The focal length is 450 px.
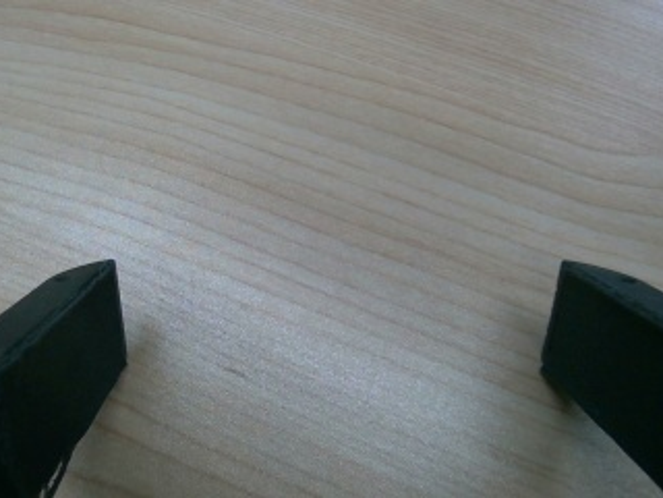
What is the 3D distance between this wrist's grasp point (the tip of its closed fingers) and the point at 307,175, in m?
0.03

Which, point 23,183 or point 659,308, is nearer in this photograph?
point 659,308

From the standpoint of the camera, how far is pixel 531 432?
95 millimetres

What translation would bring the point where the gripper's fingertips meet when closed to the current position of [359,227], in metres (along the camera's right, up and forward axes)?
(0.008, 0.012, 0.001)

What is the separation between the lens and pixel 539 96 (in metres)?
0.14

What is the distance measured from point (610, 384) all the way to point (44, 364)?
86mm

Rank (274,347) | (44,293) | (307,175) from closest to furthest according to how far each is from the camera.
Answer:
(44,293), (274,347), (307,175)

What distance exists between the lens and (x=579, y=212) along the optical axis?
0.12 m

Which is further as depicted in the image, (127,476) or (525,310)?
(525,310)

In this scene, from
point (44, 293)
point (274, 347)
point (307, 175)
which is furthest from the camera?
point (307, 175)

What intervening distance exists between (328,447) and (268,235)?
0.164 feet

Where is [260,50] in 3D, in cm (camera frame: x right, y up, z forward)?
(-2.3, 6.2, 14.0)

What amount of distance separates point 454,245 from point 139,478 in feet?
0.28

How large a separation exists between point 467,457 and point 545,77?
0.11 metres

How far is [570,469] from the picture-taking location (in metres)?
0.09

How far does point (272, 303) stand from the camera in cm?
10.3

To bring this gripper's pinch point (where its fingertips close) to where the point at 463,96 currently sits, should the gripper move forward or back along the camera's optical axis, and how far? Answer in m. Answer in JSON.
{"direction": "forward", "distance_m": 0.023}

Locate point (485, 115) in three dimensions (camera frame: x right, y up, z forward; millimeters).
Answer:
(44, 38, 133)

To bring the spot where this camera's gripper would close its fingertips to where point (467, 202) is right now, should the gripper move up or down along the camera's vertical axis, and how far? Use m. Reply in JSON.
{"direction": "up", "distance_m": 0.018}

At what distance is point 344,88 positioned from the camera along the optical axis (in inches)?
5.30

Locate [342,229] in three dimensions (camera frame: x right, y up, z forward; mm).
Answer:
(3, 5, 113)

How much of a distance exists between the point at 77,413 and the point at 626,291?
88 millimetres

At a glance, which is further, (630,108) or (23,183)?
(630,108)

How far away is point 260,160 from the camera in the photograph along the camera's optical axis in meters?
0.12

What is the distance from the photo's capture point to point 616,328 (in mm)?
73

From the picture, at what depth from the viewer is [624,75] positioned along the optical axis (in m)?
0.14

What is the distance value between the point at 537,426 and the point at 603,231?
5.3cm
